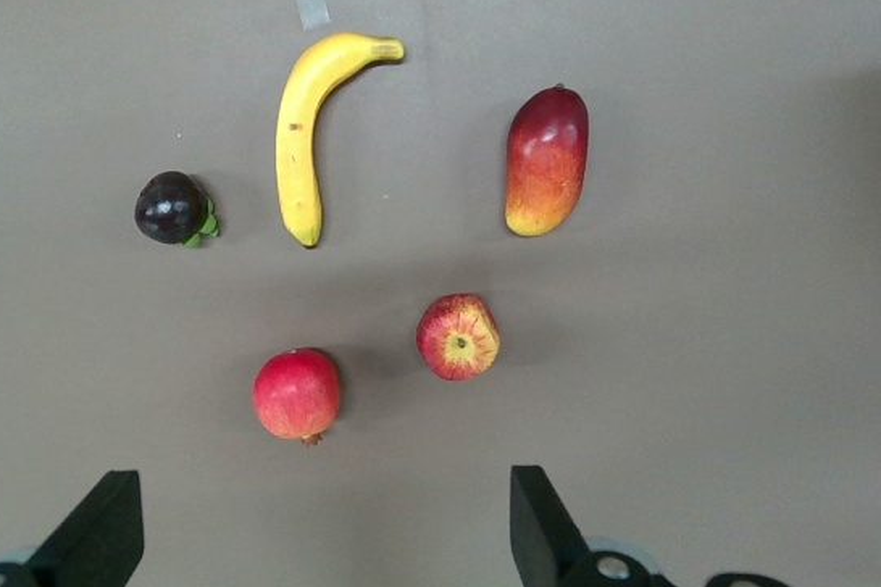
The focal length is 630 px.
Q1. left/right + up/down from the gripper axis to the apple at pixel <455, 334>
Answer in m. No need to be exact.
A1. 0.08 m right and 0.04 m down

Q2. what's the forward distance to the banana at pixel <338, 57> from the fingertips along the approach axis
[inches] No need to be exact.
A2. 14 in

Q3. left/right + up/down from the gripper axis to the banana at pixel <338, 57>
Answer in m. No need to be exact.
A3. 0.02 m left and 0.18 m up

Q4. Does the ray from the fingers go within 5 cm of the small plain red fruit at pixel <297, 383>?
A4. no

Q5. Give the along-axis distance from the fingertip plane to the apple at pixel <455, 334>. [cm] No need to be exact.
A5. 35 cm

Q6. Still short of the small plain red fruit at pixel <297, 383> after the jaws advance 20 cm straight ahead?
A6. yes

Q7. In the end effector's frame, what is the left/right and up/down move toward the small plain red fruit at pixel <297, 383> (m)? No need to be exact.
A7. 0.05 m left and 0.09 m down

